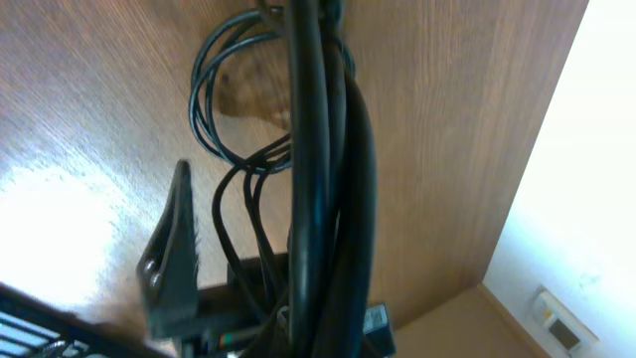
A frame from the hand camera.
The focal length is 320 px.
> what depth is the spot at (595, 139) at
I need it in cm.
46.6 cm
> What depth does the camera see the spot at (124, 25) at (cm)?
22.6 cm
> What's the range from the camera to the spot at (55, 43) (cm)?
21.6 cm
